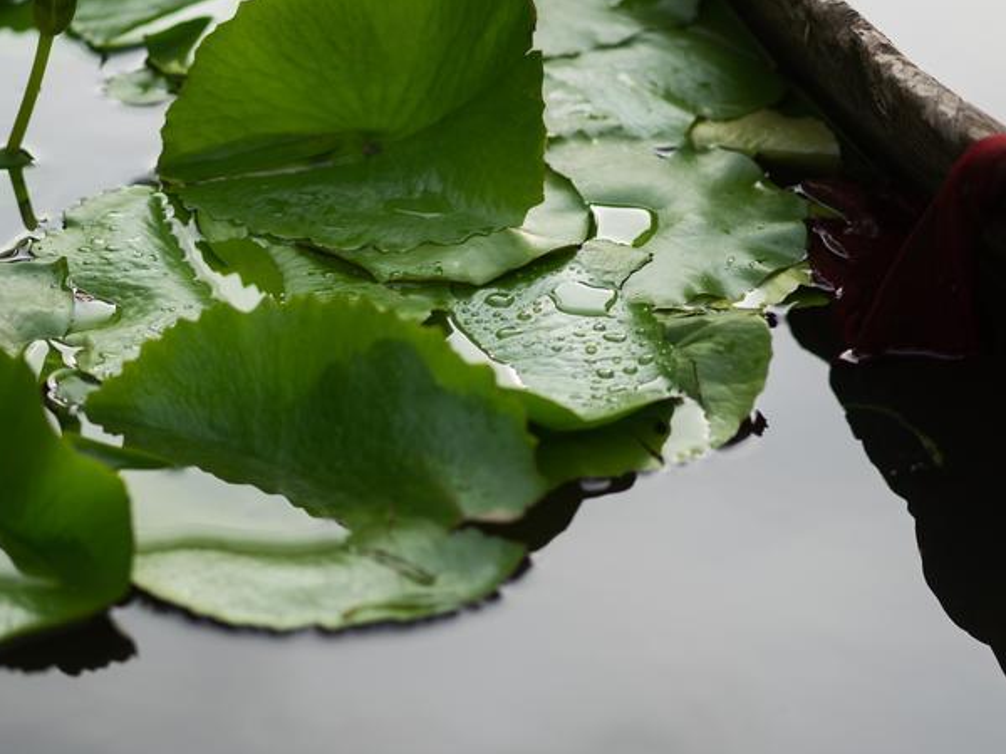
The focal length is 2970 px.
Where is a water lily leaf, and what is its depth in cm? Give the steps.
Location: (326, 414)
Edge pixels: (121, 371), (532, 453)
Apparent size = √((532 - 121)² + (453 - 371)²) = 419 px
Physical size ≈ 20.0 cm
Distance = focal length × physical size / apparent size = 2970 × 20.0 / 419 = 141.8 cm
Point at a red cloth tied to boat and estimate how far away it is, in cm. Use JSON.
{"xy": [939, 242], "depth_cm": 145.9}
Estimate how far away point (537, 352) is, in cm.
149.0
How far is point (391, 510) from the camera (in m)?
1.395
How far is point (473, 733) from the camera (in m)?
1.331
